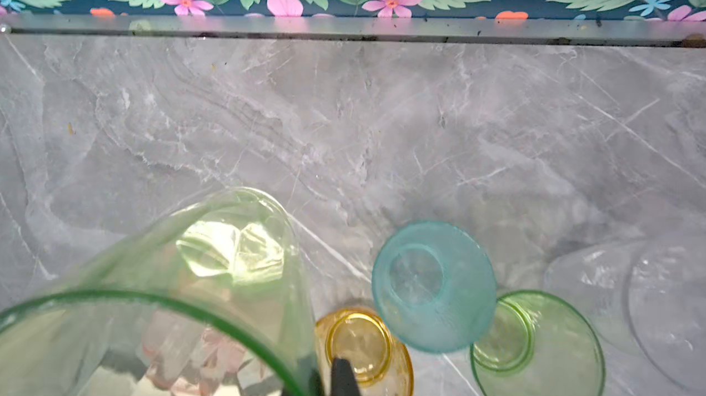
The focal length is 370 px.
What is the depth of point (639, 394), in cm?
31.2
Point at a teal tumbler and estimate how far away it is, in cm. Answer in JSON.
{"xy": [434, 280], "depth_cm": 25.0}
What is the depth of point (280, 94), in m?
0.418
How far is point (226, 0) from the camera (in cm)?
44.6
